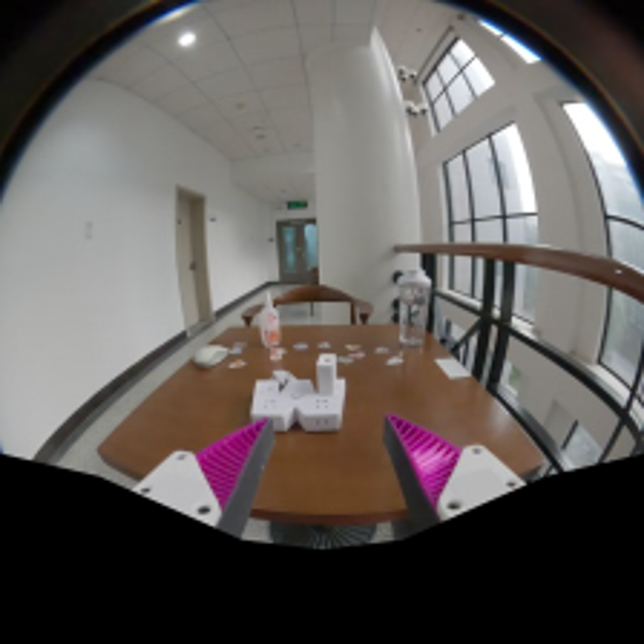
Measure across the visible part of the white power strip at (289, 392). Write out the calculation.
Physical size ≈ 14.8 cm
Opposite edges: (254, 392), (343, 392)
Apparent size = 343 - 254 = 89 px
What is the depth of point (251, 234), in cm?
620.1
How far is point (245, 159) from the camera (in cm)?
437.5
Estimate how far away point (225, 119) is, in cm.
251.1
